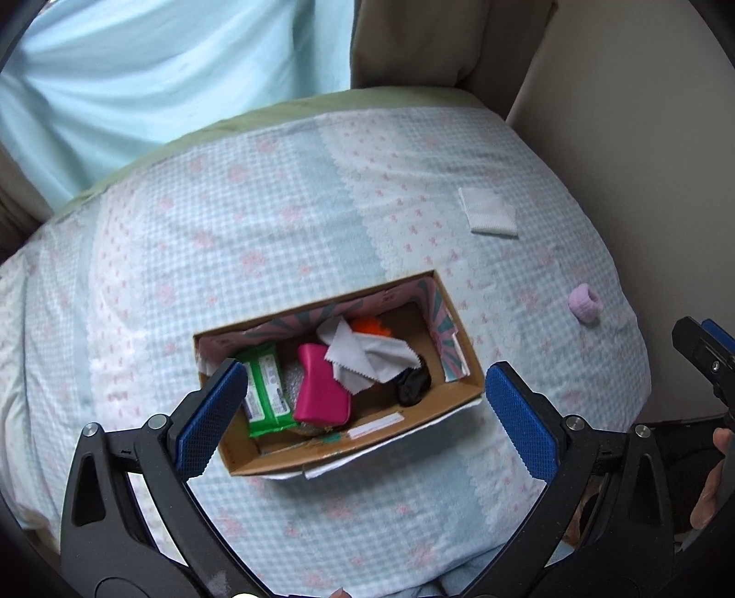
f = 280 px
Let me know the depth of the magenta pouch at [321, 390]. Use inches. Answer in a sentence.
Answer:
The magenta pouch at [321, 390] appears at a camera distance of 12.2 in.
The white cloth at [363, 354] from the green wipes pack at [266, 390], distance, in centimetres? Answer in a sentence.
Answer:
The estimated distance from the green wipes pack at [266, 390] to the white cloth at [363, 354] is 13.4 cm.
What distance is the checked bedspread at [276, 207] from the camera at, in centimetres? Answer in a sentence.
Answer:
Looking through the camera, the checked bedspread at [276, 207] is about 48.1 cm away.
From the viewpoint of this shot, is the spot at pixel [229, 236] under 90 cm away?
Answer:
yes
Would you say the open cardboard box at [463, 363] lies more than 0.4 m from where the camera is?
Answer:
no
